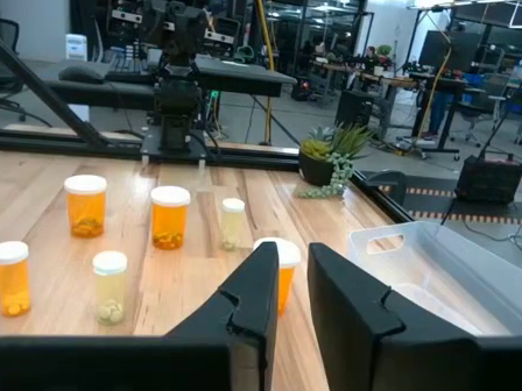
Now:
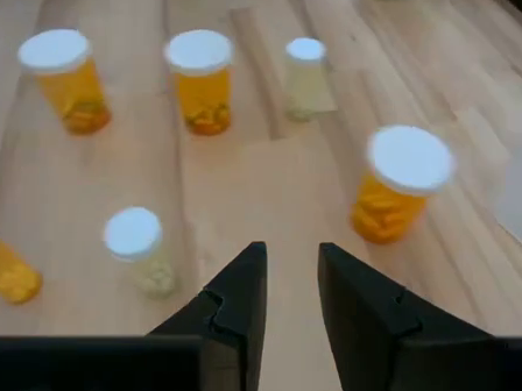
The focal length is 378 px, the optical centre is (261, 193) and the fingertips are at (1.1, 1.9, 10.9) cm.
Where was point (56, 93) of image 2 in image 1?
[76, 208]
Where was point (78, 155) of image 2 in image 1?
[75, 249]
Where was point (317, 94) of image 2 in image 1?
[241, 236]
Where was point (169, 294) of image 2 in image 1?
[116, 324]
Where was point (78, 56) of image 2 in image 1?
[99, 188]
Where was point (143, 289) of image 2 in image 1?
[100, 314]
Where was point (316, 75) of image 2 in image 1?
[240, 220]
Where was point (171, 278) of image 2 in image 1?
[121, 314]
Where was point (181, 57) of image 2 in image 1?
[159, 196]
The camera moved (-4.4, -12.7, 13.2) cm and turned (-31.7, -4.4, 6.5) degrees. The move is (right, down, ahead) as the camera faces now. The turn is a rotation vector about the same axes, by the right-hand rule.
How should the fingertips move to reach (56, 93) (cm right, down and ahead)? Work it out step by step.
Match in image 1: (76, 208)
Lens distortion: small
Corrected for the turn = (76, 208) rotated by (31.7, 4.4, -6.5) degrees = (81, 7)
Disparity in y = 7 − 93 = -86 px
Pixels from centre = 7 − 193 = -186 px
Depth = (focal length × move down − pixels from centre × move ahead) / disparity = (378 × (-12.7) − (-186) × 13.2) / (-86) = (-4800.6 − (-2455.2)) / (-86) = -2345.4 / (-86) = 27.3 cm
Right of the camera ≈ -15.0 cm
Down from the camera ≈ -7.3 cm
Offset = (right, down, depth) − fingertips = (-15.0, -7.3, 27.3) − (1.1, 1.9, 10.9) = (-16.1, -9.2, 16.4) cm
Between the fingers? no
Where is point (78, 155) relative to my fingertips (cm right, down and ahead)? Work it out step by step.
Match in image 1: (75, 249)
Lens distortion: small
Corrected for the turn = (75, 249) rotated by (31.7, 4.4, -6.5) degrees = (96, 53)
Disparity in y = 53 − 155 = -102 px
Pixels from centre = 53 − 193 = -140 px
Depth = (focal length × move down − pixels from centre × move ahead) / disparity = (378 × (-12.7) − (-140) × 13.2) / (-102) = (-4800.6 − (-1848)) / (-102) = -2952.6 / (-102) = 28.9 cm
Right of the camera = (x − centre x) × depth / focal length = (78 − 261) × 28.9 / 378 = -14.0 cm
Down from the camera = (y − centre y) × depth / focal length = (155 − 193) × 28.9 / 378 = -2.9 cm
Offset = (right, down, depth) − fingertips = (-14.0, -2.9, 28.9) − (1.1, 1.9, 10.9) = (-15.1, -4.8, 18.0) cm
Between the fingers? no
